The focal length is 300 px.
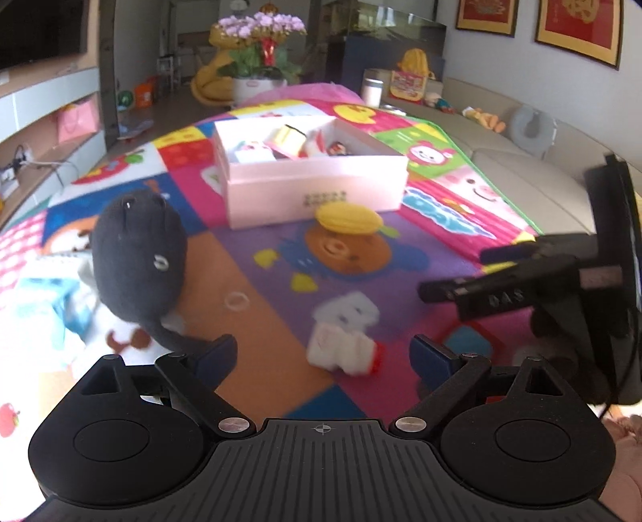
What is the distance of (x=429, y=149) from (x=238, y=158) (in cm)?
45.1

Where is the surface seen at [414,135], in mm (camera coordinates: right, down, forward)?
(221, -311, 648)

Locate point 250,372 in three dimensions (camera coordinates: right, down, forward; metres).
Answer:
(-0.044, 0.066, 0.175)

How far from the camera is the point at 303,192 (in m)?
0.29

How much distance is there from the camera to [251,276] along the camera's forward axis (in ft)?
0.79

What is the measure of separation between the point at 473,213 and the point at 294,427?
1.479 ft

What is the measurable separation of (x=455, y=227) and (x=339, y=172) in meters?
0.16

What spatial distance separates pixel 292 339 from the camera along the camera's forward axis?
19.8 centimetres

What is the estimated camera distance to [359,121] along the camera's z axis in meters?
0.65

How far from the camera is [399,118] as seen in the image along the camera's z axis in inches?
27.86

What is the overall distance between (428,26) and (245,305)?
10.257ft

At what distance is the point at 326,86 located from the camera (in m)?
0.86

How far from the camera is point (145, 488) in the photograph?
0.116 ft

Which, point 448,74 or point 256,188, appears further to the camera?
point 448,74

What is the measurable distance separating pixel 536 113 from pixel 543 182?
0.72 metres

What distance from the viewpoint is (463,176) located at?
0.53 metres

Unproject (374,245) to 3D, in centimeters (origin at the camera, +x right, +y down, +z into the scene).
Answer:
(5.2, -2.0, 29.3)

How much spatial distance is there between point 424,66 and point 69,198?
8.427 ft

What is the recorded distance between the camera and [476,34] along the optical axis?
1694 millimetres

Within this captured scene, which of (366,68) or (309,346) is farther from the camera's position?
(366,68)

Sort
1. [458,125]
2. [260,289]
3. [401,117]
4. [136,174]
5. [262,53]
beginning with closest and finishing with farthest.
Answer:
1. [260,289]
2. [136,174]
3. [401,117]
4. [262,53]
5. [458,125]

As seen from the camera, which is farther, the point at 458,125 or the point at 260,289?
the point at 458,125

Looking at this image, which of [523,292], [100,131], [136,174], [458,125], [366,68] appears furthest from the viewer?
[366,68]
